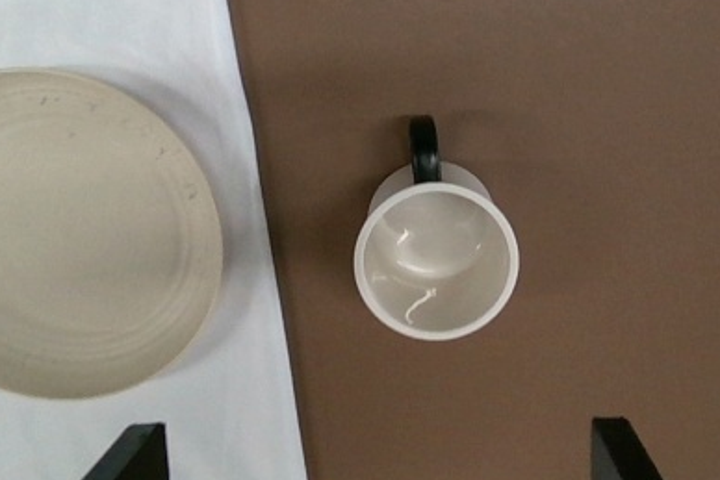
Q: If the picture were flipped upside down, would the handle be above the mug?
(A) no (B) yes
A: (A)
Q: Measuring x from the photo's centre, increasing to the left, is the plate near 41,214's horizontal error positive or negative?
(A) positive (B) negative
A: (A)
Q: In the picture, is moving to the plate near 41,214 from the centre a move away from or towards the left edge?
(A) towards (B) away from
A: (A)
Q: Sorting the handle and the mug by pixel row counted from the top, largest first, which ends up first in the list: the handle or the mug?
(A) the handle (B) the mug
A: (B)
